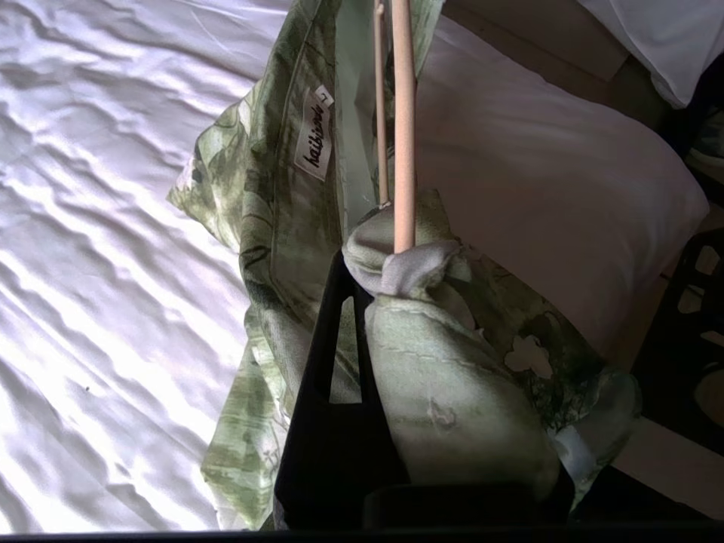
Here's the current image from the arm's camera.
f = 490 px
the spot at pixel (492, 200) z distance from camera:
52.6cm
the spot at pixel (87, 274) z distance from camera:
45.6cm
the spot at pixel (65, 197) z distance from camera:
48.6cm
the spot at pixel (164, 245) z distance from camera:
47.0cm
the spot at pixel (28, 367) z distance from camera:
41.9cm
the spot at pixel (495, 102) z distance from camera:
56.9cm
